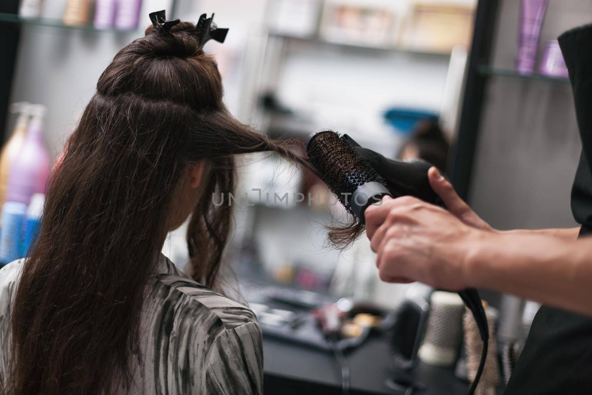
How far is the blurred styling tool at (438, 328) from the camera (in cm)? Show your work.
Edges: (451, 292), (435, 365)
Physical size parallel to the image plane ≈ 17.4 cm
Size in pixels = √((451 − 435)² + (365 − 292)²) = 75 px
Focal length ≈ 480 px
Distance from the camera = focal length × physical size / size in pixels = 480 × 17.4 / 75 = 111.4 cm
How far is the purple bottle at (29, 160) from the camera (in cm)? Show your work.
Edges: (42, 104), (24, 204)
Physical size parallel to the image plane ≈ 29.1 cm
Size in pixels = √((42 − 24)² + (204 − 104)²) = 102 px
Distance from the camera = focal length × physical size / size in pixels = 480 × 29.1 / 102 = 136.9 cm
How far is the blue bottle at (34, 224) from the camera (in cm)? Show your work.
Edges: (35, 193), (25, 255)
Physical size parallel to the image plane ≈ 16.9 cm
Size in pixels = √((35 − 25)² + (255 − 193)²) = 63 px
Distance from the camera = focal length × physical size / size in pixels = 480 × 16.9 / 63 = 128.8 cm
